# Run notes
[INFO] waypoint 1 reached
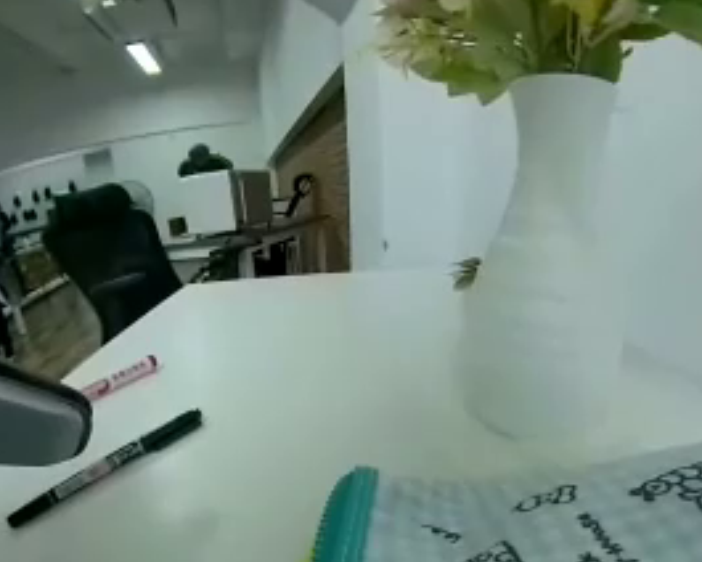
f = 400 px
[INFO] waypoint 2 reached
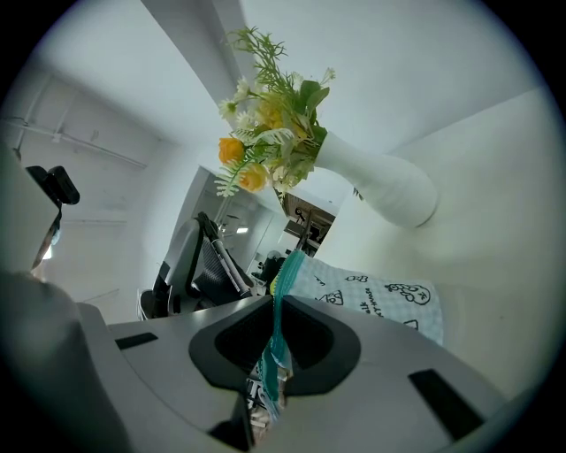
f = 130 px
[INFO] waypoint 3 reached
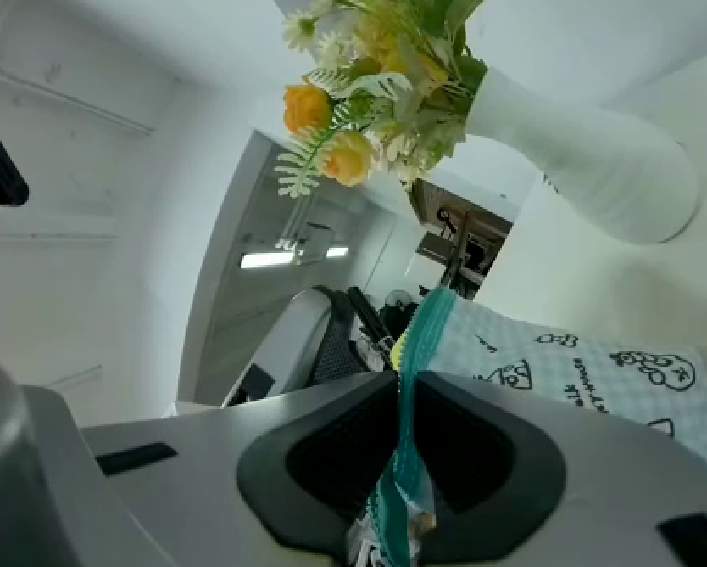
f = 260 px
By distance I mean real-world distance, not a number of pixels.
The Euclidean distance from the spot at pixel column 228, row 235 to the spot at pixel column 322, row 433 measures 70 inches.
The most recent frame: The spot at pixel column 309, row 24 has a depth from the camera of 5 inches.
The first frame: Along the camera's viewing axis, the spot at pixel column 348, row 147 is 57 inches out.
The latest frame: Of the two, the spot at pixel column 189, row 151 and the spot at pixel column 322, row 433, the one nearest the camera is the spot at pixel column 322, row 433.
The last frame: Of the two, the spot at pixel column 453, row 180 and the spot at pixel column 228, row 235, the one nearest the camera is the spot at pixel column 453, row 180.
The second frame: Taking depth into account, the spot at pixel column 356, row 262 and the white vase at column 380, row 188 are 9 inches apart.
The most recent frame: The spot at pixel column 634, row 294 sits 6 inches from the camera.
